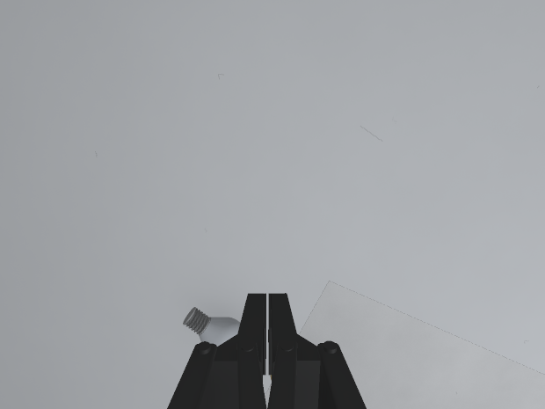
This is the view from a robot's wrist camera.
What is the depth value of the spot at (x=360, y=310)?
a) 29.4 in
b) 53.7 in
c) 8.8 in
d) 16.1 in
c)
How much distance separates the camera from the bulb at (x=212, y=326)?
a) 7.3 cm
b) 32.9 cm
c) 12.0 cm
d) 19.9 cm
d)
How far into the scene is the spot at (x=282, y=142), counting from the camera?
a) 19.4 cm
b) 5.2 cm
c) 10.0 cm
a)
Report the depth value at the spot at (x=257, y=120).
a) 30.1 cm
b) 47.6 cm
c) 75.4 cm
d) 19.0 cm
d)
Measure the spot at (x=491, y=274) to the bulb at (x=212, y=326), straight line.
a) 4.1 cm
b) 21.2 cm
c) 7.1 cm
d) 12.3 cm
b)
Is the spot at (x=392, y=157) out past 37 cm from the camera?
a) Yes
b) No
b)
